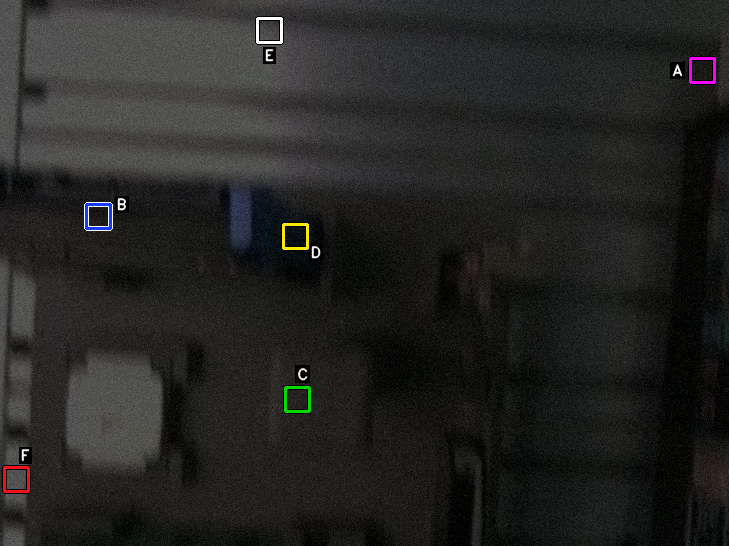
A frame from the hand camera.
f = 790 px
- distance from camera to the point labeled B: 21.8 cm.
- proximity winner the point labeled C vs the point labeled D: The point labeled C.
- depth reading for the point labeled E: 37.7 cm.
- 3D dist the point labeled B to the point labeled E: 18.8 cm.
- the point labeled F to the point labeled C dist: 21.9 cm.
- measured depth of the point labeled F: 37.6 cm.
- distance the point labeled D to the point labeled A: 19.0 cm.
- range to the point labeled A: 32.8 cm.
